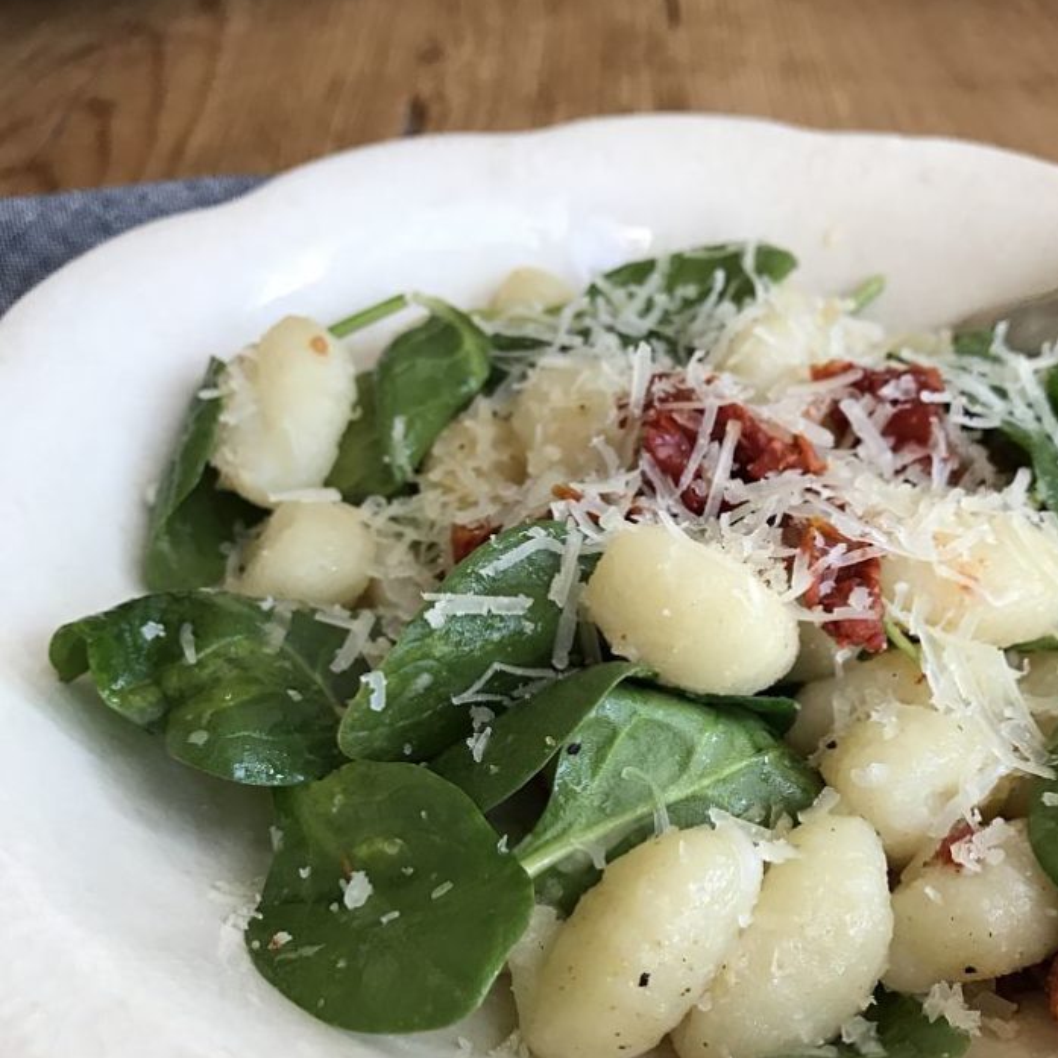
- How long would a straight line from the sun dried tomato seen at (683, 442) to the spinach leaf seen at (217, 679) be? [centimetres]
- 6.4 cm.
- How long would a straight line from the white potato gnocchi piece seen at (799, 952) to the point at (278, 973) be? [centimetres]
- 5.6 cm.
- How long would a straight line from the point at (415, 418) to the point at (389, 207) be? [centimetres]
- 5.2 cm.
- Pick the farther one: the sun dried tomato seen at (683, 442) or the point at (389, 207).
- The point at (389, 207).
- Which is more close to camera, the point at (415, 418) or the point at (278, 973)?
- The point at (278, 973).
